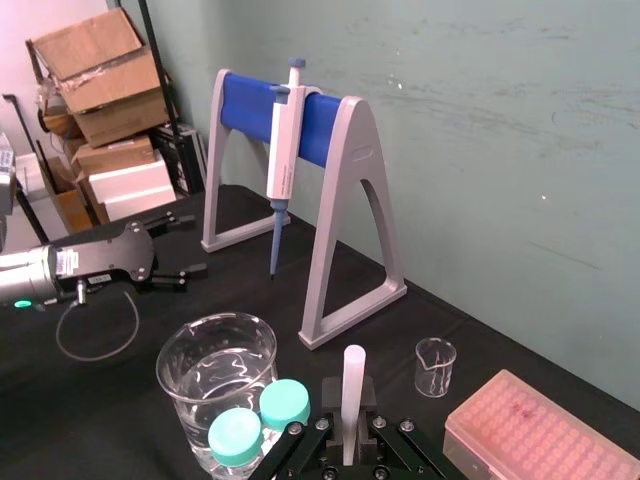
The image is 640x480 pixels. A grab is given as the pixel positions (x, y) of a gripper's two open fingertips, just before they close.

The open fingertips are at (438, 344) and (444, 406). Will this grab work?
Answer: Yes

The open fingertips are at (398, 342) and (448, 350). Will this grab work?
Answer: No

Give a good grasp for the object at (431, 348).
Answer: [[403, 365], [463, 378]]

